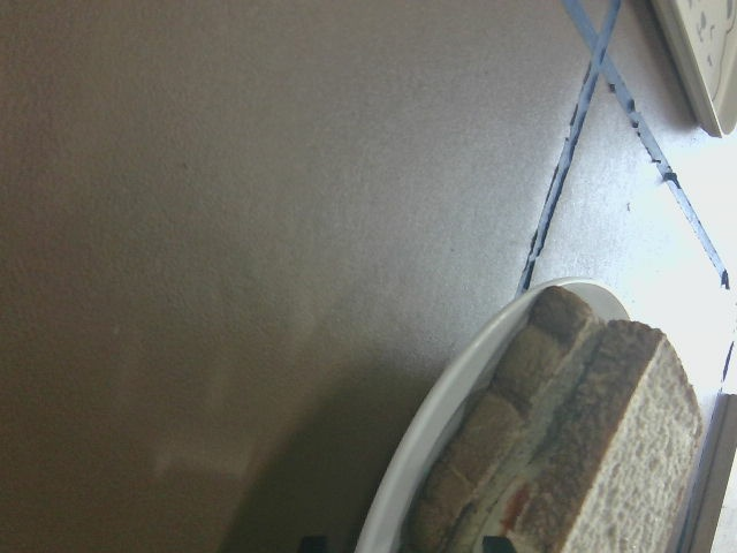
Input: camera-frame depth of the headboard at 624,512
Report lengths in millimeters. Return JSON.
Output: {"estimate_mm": null}
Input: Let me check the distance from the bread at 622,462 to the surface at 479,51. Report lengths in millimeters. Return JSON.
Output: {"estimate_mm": 144}
